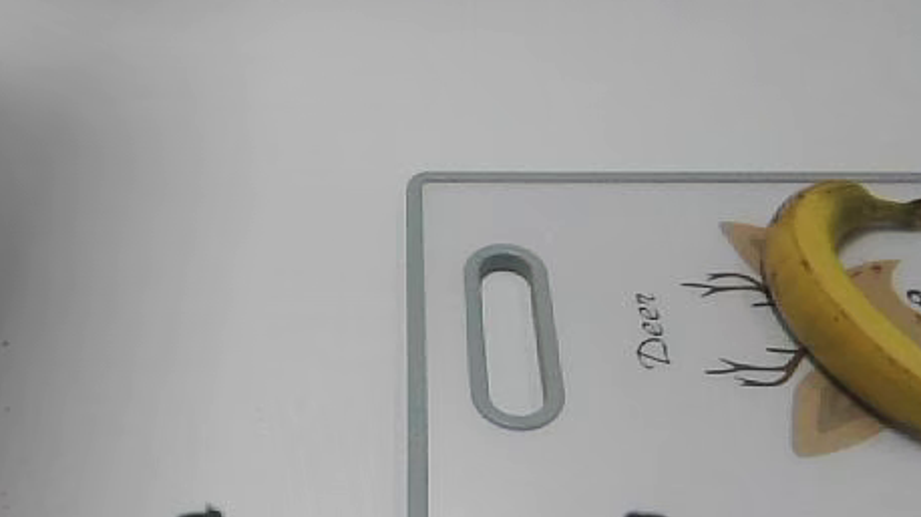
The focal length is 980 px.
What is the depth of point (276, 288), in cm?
48.8
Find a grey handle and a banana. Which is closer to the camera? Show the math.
Grey handle: pixel (491, 260), depth ≈ 49.3 cm
Banana: pixel (849, 336), depth ≈ 42.3 cm
Depths: 42.3 < 49.3
Closer to the camera: banana
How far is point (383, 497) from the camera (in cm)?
40.8
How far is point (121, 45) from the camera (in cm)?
63.6
